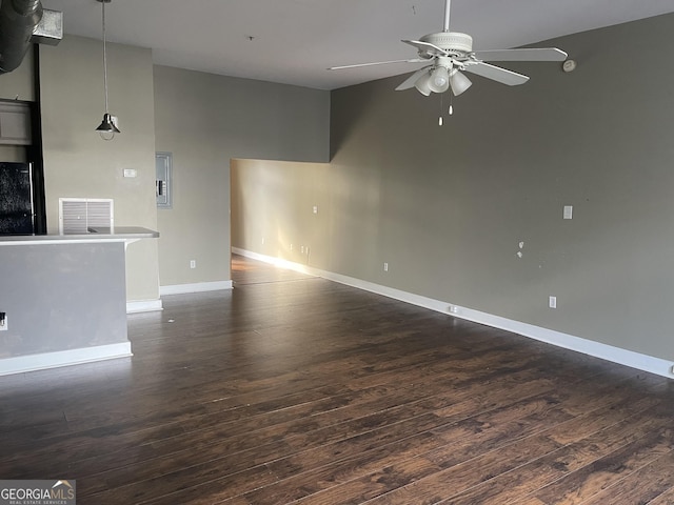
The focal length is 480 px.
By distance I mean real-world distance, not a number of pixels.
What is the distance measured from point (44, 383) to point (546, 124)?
474cm

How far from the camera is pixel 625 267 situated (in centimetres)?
400

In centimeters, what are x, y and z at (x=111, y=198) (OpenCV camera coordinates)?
(-242, -58, 510)

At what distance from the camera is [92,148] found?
4.95 metres

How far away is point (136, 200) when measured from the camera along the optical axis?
525 centimetres

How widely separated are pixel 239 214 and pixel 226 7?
246 inches

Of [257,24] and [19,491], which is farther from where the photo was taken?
[257,24]

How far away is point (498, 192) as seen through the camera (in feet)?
16.4

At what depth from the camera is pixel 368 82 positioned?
6613 millimetres

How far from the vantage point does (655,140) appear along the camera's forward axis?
3773mm

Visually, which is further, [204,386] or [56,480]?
[204,386]

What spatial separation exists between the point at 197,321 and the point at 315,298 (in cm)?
172

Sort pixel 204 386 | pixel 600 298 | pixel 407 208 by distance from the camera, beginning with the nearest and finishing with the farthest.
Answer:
pixel 204 386, pixel 600 298, pixel 407 208

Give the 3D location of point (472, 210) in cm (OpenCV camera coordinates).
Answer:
(150, -46, 528)

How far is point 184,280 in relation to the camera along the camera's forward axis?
20.8ft

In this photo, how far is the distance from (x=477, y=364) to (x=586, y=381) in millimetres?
804

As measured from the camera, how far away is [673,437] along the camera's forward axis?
2.82 m

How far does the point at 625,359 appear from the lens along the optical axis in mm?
4043

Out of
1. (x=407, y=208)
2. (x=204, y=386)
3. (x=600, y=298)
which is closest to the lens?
(x=204, y=386)

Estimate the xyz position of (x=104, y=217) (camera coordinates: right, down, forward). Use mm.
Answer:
(-2480, -377, 5086)

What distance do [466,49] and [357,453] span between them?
7.06 ft

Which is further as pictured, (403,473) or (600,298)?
(600,298)

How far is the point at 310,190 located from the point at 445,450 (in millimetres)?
5780
